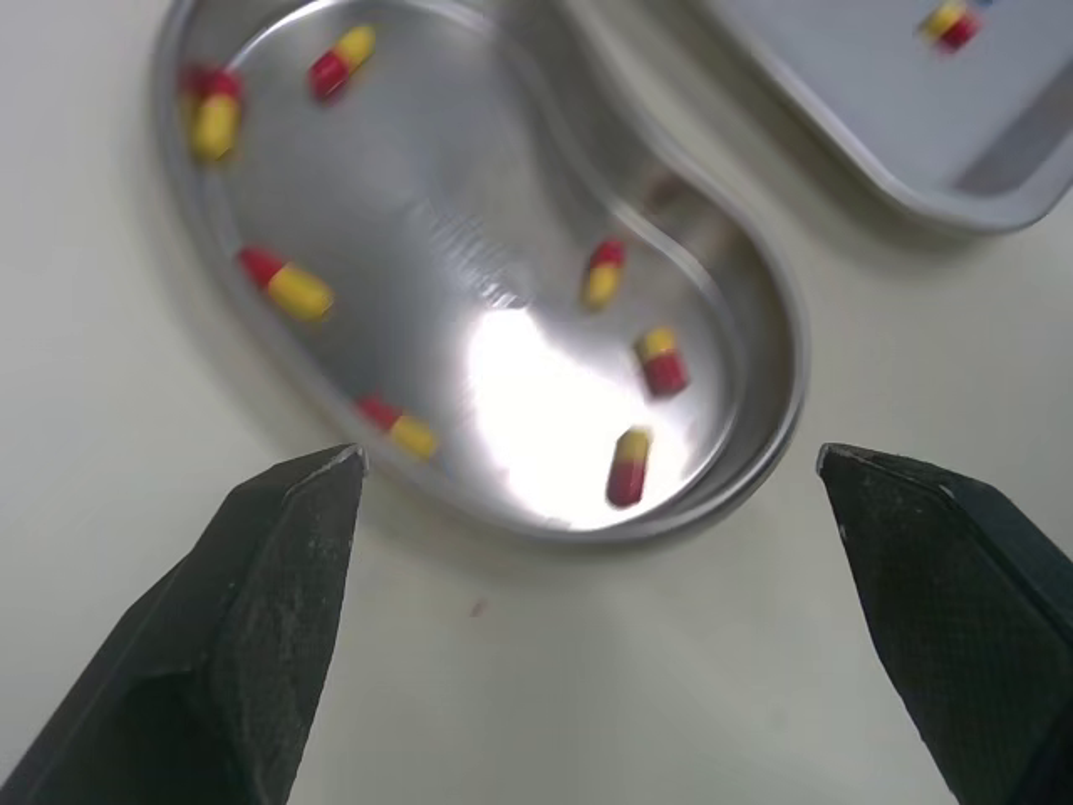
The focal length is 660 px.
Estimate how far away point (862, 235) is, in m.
0.196
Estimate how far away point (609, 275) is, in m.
0.169
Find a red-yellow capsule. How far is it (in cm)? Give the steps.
Pixel: (304, 297)
Endpoints: (240, 255), (327, 312)
Apparent span = √((327 − 240)² + (312 − 255)²) = 104 px
Actual span ≈ 2.3 cm
Depth = focal length × actual span ÷ apparent span = 660 × 2.3 ÷ 104 = 14.6 cm
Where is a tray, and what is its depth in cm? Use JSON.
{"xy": [453, 192], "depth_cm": 17.0}
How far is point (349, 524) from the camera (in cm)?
9.6
